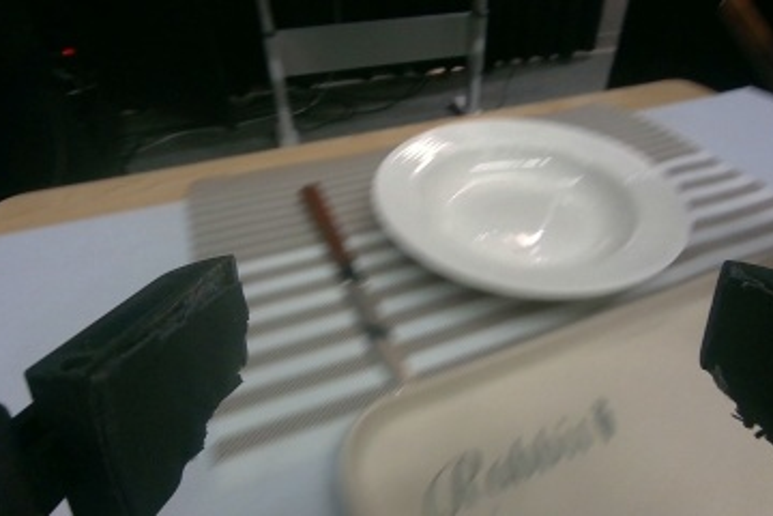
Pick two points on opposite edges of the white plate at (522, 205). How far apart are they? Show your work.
Real span ≈ 20.3 cm
Opposite edges: (374, 199), (684, 219)
Span in pixels = √((684 − 374)² + (219 − 199)²) = 311 px
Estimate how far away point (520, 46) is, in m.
2.37
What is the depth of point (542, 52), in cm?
244.2
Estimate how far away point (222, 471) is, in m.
0.21
